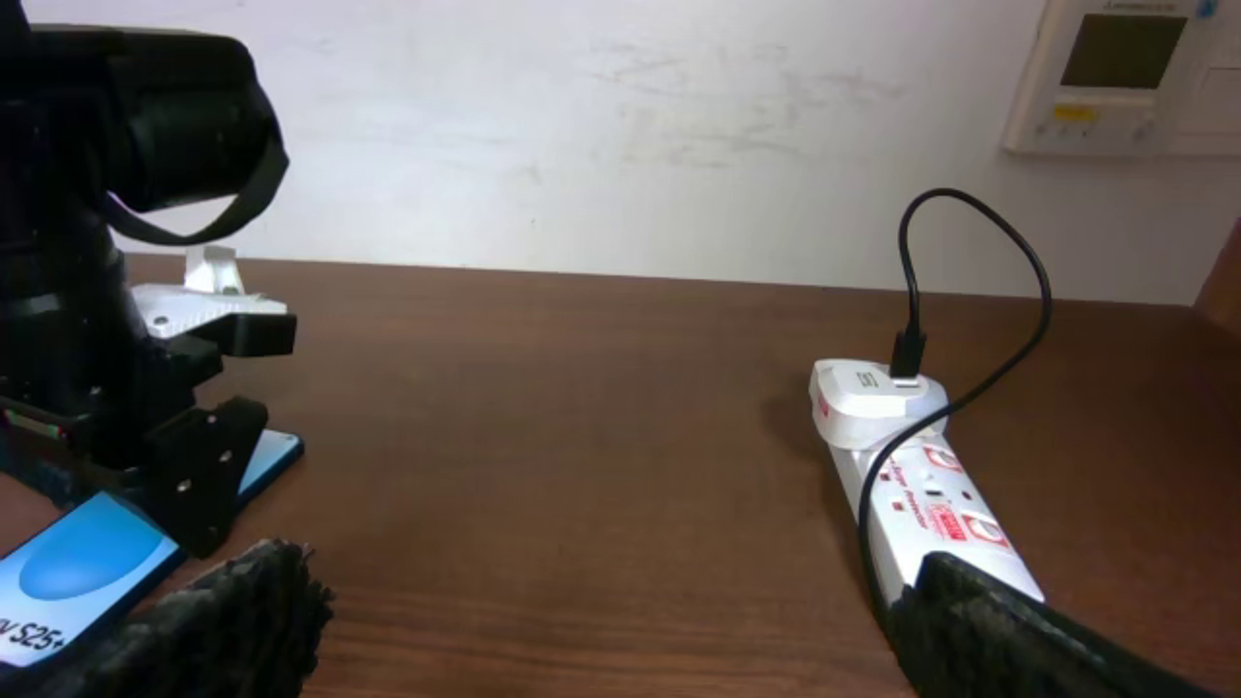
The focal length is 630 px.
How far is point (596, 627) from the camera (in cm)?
27.9
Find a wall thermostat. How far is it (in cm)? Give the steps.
Location: (1125, 68)
Edges: (1024, 77), (1197, 77)
Size in the image = 1197 − 1024 = 173 px
Physical size ≈ 13.7 cm
Distance from the camera = focal length × physical size / size in the image = 630 × 13.7 / 173 = 49.9 cm
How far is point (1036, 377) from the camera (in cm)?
49.0
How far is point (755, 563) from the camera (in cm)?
31.5
